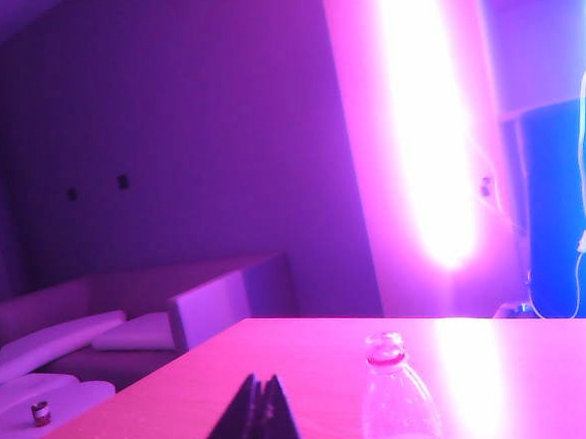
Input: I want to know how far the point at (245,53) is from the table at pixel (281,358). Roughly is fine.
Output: The distance of the point at (245,53) from the table at pixel (281,358) is about 1.9 metres.
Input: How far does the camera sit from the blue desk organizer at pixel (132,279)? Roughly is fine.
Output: This photo doesn't show any blue desk organizer.
